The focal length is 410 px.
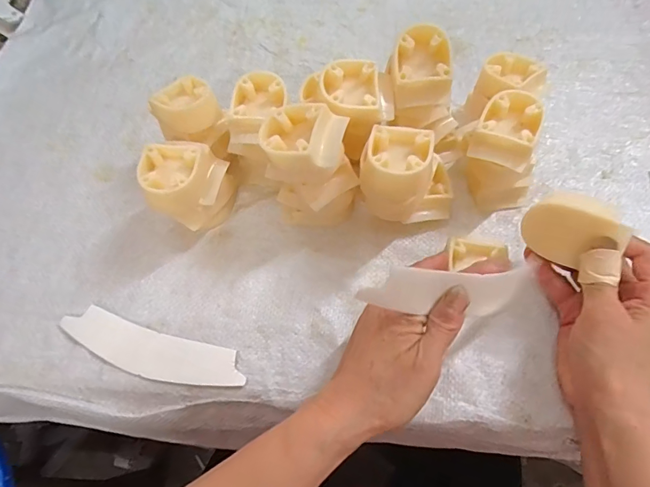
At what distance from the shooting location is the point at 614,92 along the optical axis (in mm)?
431

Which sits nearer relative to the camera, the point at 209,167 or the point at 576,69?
the point at 209,167

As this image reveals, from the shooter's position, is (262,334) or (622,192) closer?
(262,334)

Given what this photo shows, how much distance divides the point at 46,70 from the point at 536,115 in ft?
1.816

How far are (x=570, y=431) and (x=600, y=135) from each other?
0.930 feet

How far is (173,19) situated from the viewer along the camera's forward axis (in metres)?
0.532

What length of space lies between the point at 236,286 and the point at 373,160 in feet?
0.514

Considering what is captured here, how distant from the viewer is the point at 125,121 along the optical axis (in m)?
0.447

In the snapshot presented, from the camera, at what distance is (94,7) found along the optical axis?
1.774 feet

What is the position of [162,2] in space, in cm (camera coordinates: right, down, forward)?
(-21.7, -32.1, 54.8)

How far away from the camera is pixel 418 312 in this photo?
0.831ft

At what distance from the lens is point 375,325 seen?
0.259 metres

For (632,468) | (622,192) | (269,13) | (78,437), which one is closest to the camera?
(632,468)

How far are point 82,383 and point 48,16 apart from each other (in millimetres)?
495

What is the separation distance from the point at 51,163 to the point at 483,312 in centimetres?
44.0

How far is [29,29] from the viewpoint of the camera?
535 mm

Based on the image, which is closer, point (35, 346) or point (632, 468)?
point (632, 468)

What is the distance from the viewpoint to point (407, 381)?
9.34 inches

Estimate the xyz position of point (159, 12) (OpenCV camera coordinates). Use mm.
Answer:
(-218, -304, 540)

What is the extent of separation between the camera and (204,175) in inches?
13.00

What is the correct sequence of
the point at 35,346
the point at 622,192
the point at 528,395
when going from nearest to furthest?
the point at 528,395 < the point at 35,346 < the point at 622,192

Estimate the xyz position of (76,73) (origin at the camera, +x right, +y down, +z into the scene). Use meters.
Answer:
(-0.299, -0.206, 0.495)

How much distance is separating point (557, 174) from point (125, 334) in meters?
0.406
